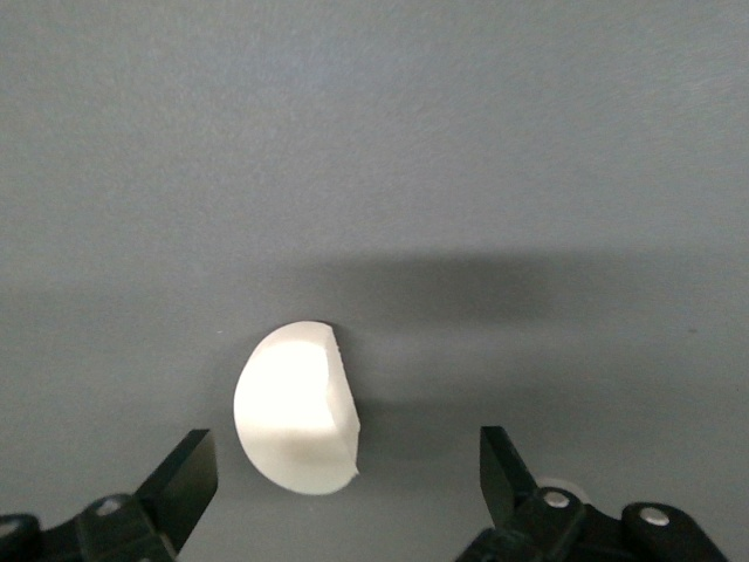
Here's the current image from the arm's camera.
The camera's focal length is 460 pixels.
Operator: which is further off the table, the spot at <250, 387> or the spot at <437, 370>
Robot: spot at <250, 387>
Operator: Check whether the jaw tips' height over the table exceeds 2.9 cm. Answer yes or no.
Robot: Yes.
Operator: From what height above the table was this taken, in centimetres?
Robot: 18.7
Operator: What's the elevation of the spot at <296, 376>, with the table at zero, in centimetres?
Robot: 2.8
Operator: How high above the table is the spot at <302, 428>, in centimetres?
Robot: 3.5
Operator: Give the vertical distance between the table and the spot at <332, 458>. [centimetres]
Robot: 3.5
